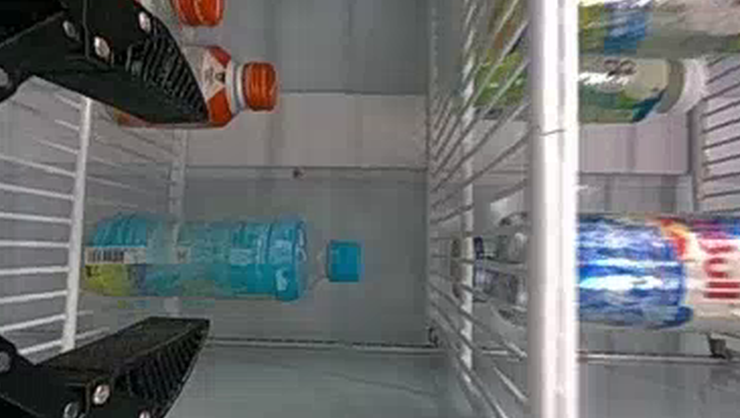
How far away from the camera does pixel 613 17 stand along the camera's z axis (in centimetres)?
21.0

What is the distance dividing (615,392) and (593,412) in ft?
0.203

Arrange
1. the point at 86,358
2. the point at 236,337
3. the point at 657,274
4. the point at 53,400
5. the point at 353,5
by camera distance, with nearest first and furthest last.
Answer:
the point at 53,400, the point at 86,358, the point at 657,274, the point at 236,337, the point at 353,5

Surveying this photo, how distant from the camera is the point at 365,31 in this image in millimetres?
508

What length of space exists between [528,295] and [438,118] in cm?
33.9

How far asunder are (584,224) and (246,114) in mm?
396

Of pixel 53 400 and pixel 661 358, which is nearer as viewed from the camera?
pixel 53 400

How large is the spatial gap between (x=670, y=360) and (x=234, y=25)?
589 mm

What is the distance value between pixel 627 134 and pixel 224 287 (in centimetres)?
43.6

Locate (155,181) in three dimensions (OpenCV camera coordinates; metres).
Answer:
(-0.229, -0.029, 0.463)

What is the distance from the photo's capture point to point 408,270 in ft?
1.578

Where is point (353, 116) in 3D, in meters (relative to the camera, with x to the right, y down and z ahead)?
(-0.019, -0.103, 0.492)

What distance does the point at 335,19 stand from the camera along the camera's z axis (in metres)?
0.510

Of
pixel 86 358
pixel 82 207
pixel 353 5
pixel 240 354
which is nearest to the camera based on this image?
pixel 86 358

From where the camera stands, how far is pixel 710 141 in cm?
46.3

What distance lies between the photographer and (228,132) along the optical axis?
0.491 m

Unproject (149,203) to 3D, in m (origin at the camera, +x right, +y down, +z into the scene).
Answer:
(-0.235, -0.005, 0.459)

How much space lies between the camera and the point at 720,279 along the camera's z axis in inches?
7.09

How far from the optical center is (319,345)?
445 mm

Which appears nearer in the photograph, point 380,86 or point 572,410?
point 572,410

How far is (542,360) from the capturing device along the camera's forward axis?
0.140 meters

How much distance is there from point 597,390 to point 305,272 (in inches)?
9.49
